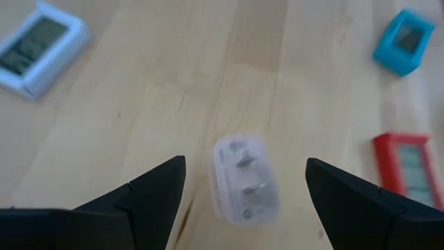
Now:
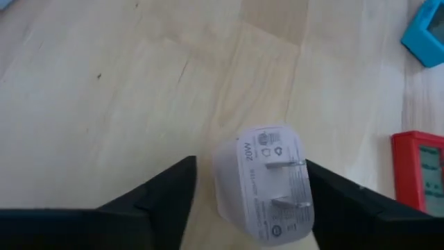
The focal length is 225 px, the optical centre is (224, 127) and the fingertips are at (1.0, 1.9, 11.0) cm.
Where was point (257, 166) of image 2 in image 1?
[229, 166]
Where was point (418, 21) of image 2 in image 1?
[385, 38]
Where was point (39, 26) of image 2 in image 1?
[77, 86]
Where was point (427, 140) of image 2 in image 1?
[404, 140]
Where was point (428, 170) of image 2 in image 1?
[410, 168]
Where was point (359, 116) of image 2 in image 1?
[338, 125]
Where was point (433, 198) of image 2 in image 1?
[418, 193]
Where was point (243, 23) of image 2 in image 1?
[226, 62]
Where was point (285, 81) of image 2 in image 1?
[266, 103]
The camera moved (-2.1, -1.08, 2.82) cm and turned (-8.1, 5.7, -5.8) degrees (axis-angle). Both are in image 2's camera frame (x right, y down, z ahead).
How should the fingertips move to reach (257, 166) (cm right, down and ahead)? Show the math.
Same point in image 1: (229, 166)
Lens distortion: small
Without the rotation = (229, 166) rotated by (8.1, -5.7, 5.8) degrees = (204, 133)
Shift in x = 204 - 257 = -53 px
Pixels from centre = 204 - 224 = -20 px
Depth = (focal length * move right - pixels from centre * move ahead) / shift = (225 * (-2.1) - (-20) * 2.82) / (-53) = (-472.5 - (-56.4)) / (-53) = -416.1 / (-53) = 7.9 cm
Right of the camera = (x - centre x) * depth / focal length = (257 - 224) * 7.9 / 225 = 1.2 cm
Down from the camera = (y - centre y) * depth / focal length = (166 - 127) * 7.9 / 225 = 1.4 cm
From the fingertips = (right, down, depth) - fingertips = (1.2, 1.4, 7.9) - (1.0, 1.9, 11.0) = (0.2, -0.5, -3.1) cm
Between the fingers? maybe
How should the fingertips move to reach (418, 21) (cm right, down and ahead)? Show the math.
Same point in image 1: (385, 38)
Lens distortion: small
Without the rotation = (385, 38) rotated by (8.1, -5.7, 5.8) degrees = (371, 22)
Shift in x = 371 - 418 = -47 px
Pixels from centre = 371 - 224 = 147 px
Depth = (focal length * move right - pixels from centre * move ahead) / shift = (225 * (-2.1) - 147 * 2.82) / (-47) = (-472.5 - 414.54) / (-47) = -887.04 / (-47) = 18.9 cm
Right of the camera ≈ 16.5 cm
Down from the camera ≈ -9.0 cm
From the fingertips = (right, down, depth) - fingertips = (16.5, -9.0, 18.9) - (1.0, 1.9, 11.0) = (15.5, -10.9, 7.9) cm
Between the fingers? no
